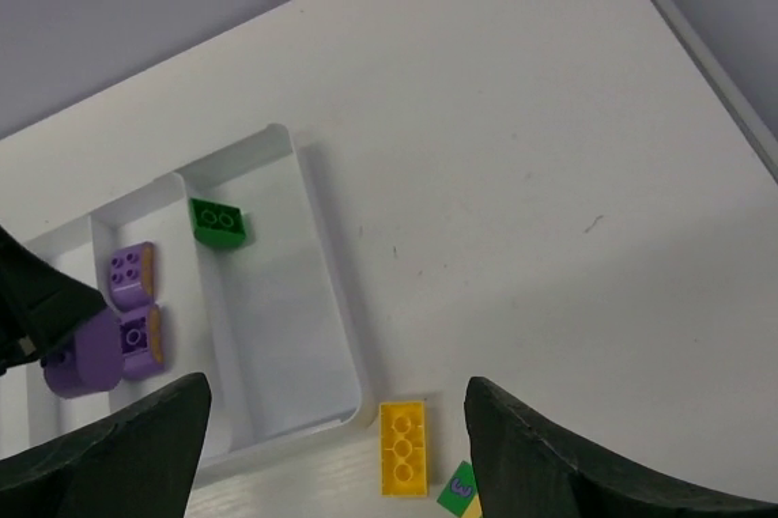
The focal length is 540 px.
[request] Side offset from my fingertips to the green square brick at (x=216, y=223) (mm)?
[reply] left by 115
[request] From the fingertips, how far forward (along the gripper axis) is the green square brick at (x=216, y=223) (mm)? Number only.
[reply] 278
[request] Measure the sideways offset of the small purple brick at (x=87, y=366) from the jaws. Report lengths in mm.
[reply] left by 169
